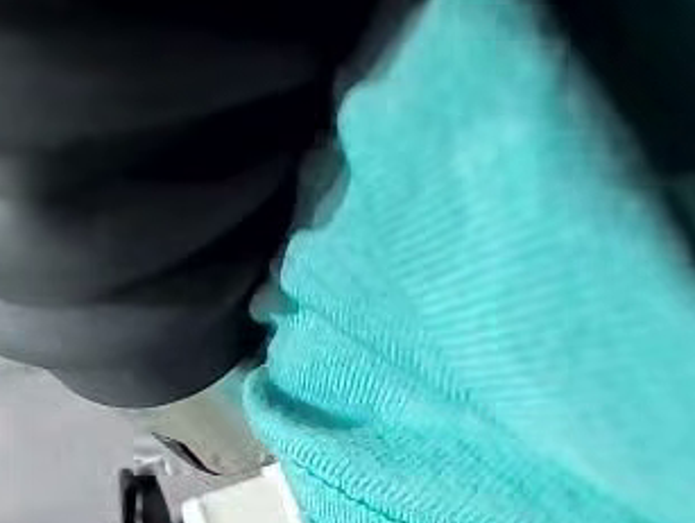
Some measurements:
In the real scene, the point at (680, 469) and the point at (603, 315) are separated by 1.4 centimeters, point to point.
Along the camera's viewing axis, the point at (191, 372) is 8.9 centimeters out.
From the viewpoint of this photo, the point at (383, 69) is 6.6 centimeters away.
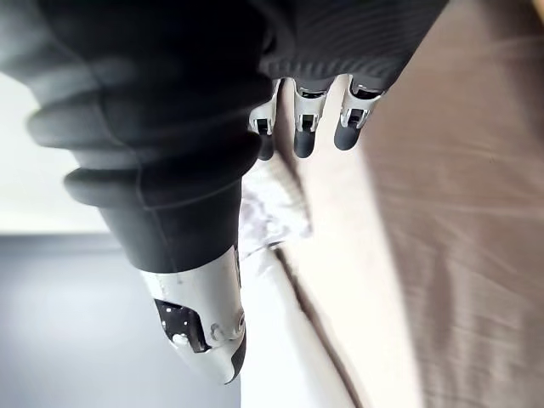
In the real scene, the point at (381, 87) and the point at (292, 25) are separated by 7.6 centimeters, point to point.
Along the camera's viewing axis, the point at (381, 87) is 11.9 centimeters out.
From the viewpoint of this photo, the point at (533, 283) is 20.1 centimeters away.
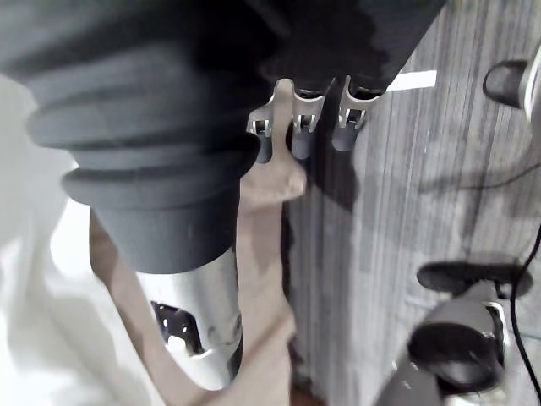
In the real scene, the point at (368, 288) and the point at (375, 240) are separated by 13.9 centimeters, point to point.
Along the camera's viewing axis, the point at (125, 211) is 6.0 centimeters out.
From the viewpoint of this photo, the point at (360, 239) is 66.5 centimeters away.
